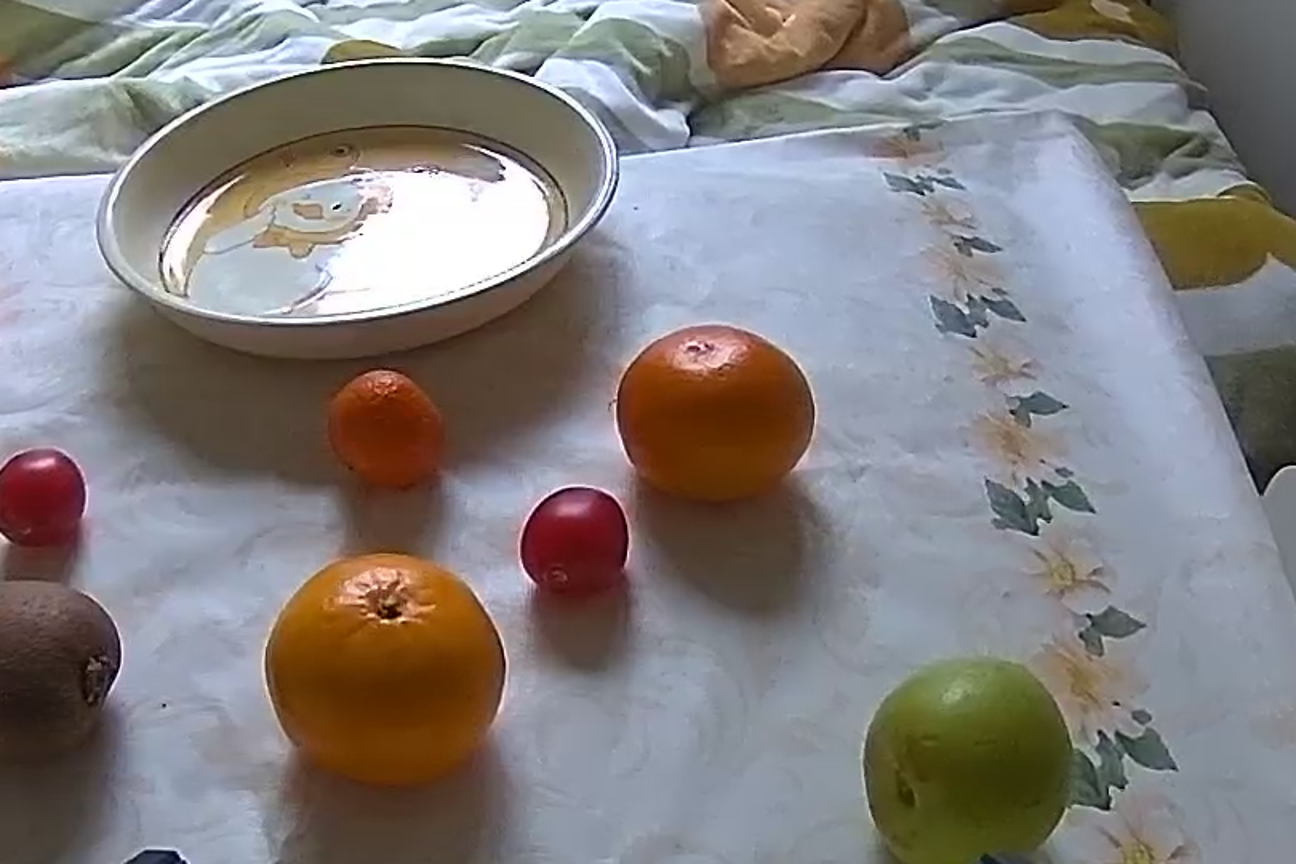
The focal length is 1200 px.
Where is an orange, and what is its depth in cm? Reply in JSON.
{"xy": [381, 661], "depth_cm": 27.1}
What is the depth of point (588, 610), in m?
0.336
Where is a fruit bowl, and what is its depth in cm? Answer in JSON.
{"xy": [364, 207], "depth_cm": 46.2}
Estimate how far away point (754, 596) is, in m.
0.338
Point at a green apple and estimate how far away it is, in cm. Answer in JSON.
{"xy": [968, 748], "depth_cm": 25.6}
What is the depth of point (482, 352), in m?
0.408
